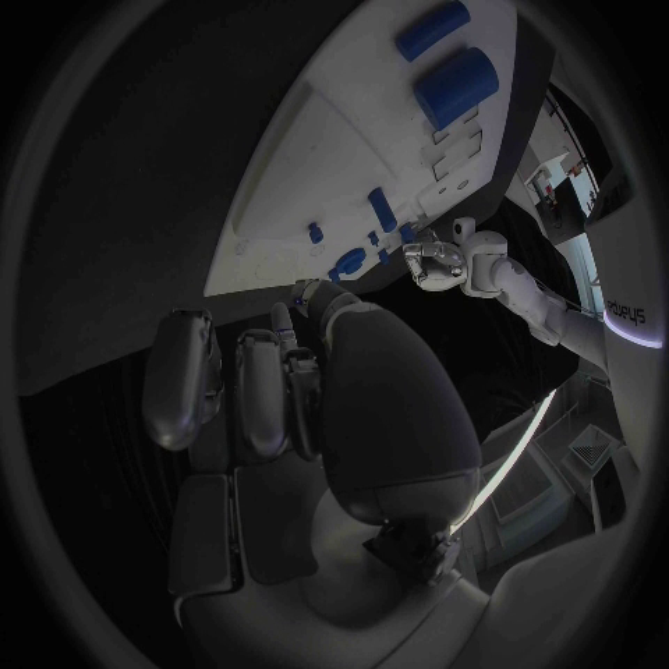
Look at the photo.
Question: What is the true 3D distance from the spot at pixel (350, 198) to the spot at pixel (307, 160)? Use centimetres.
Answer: Roughly 7.3 cm.

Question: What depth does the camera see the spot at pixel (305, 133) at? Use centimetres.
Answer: Roughly 9.2 cm.

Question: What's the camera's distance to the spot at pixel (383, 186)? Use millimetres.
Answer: Roughly 172 mm.

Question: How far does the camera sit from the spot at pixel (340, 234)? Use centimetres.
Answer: Roughly 24.7 cm.

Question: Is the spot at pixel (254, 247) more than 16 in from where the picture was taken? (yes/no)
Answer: No.

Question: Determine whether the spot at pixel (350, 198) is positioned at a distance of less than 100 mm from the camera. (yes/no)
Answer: No.

